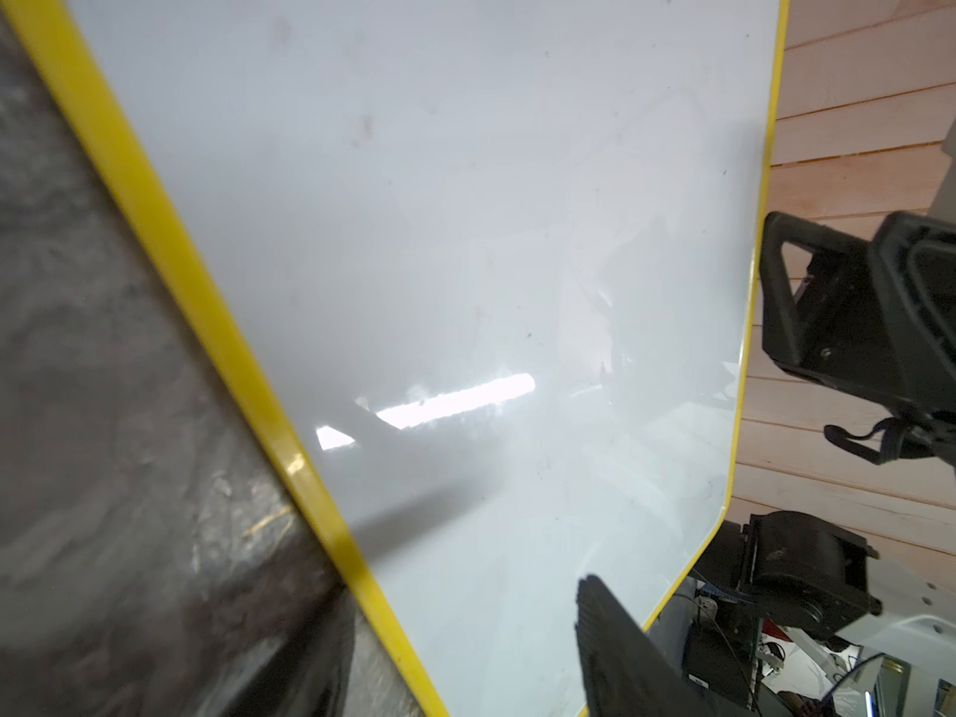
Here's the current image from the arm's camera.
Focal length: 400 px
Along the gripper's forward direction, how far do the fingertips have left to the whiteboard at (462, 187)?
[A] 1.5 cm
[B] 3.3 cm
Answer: B
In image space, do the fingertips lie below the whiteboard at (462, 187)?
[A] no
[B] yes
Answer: B
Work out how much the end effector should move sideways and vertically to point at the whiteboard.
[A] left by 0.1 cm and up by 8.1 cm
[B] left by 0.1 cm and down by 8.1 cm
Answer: A
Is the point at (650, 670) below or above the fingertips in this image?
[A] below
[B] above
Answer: A
